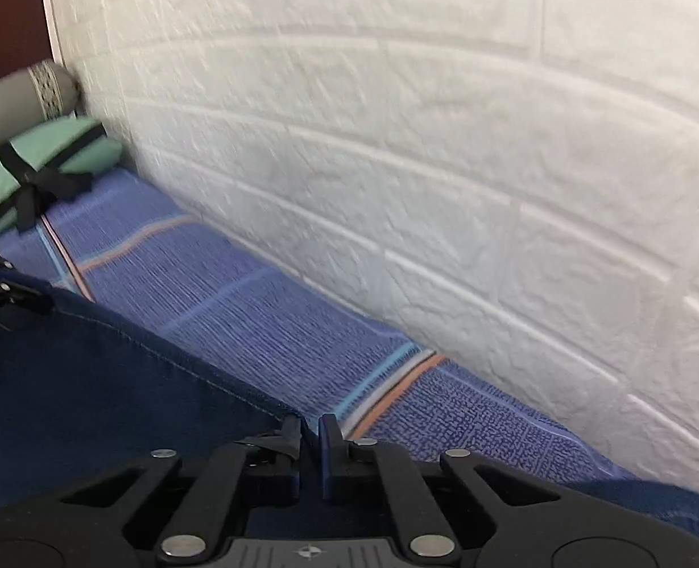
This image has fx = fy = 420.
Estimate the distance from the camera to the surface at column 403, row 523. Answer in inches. Roughly 2.4 in
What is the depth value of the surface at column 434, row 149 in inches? Roughly 9.3 in
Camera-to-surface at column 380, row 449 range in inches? Roughly 3.7 in
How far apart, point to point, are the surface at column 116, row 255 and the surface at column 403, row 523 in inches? Roughly 16.6 in
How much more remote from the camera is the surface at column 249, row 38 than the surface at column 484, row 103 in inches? Roughly 3.4 in
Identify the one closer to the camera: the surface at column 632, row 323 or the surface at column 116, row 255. The surface at column 632, row 323
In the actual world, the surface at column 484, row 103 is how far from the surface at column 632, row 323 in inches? Roughly 5.4 in
